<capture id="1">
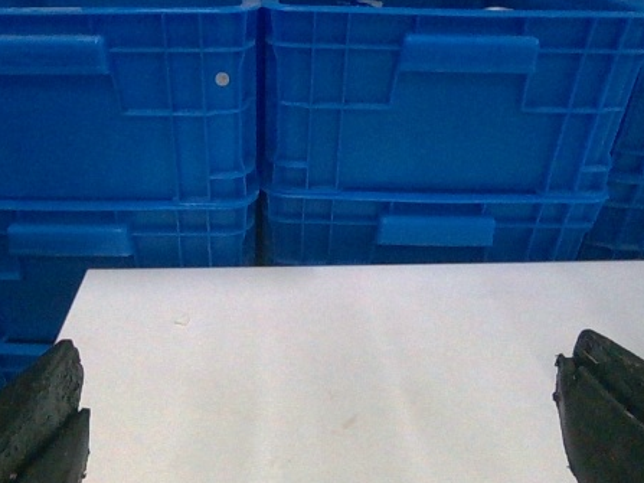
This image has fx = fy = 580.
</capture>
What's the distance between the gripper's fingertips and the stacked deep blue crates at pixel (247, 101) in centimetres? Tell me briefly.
38.6 centimetres.
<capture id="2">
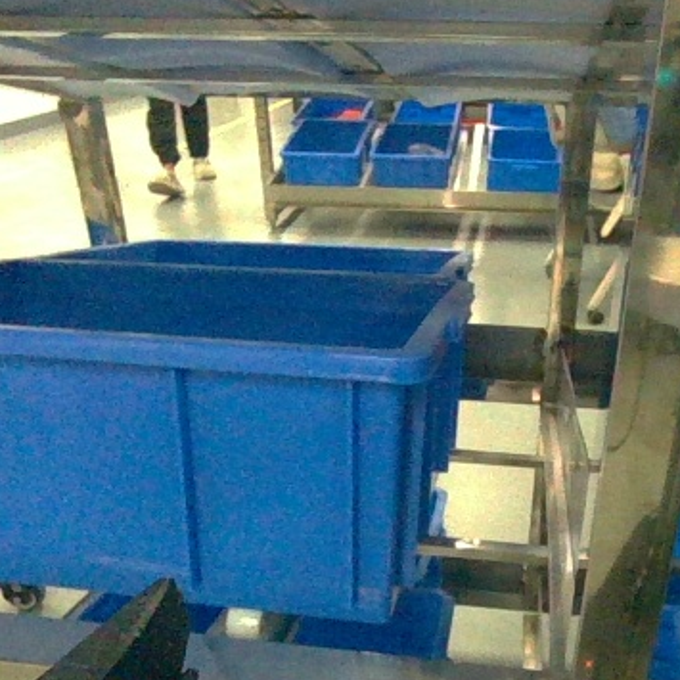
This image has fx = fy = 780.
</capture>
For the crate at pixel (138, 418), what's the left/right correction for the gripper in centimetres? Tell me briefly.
17.9 centimetres to the left, roughly.
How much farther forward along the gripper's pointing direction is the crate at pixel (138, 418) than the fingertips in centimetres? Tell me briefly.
The crate at pixel (138, 418): 31.2 centimetres.
